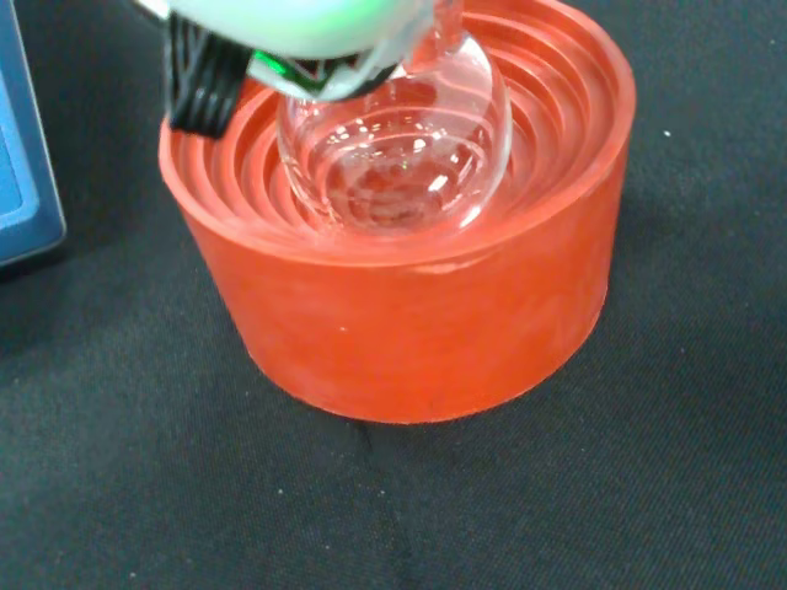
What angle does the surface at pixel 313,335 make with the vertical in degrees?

0 deg

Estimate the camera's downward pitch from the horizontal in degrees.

48 deg

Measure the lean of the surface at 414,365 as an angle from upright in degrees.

1 deg

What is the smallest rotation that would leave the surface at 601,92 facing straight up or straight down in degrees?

39 deg

